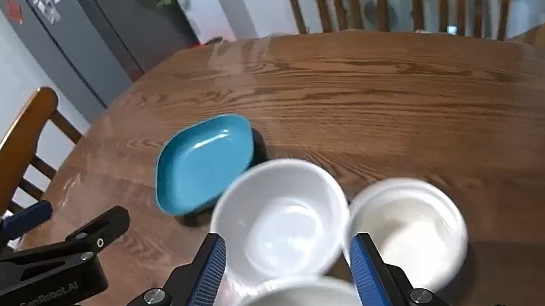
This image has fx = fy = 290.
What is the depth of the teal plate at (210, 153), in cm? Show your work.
Real span ~ 14.8 cm
Edge pixels: (158, 204), (244, 117)
Apparent span = sqrt((244 - 158)**2 + (204 - 117)**2) = 122 px
Distance from the camera = focal length * real span / apparent span = 290 * 14.8 / 122 = 35.2 cm
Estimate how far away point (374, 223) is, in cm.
20.9
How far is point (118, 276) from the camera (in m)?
0.297
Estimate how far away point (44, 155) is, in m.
1.372
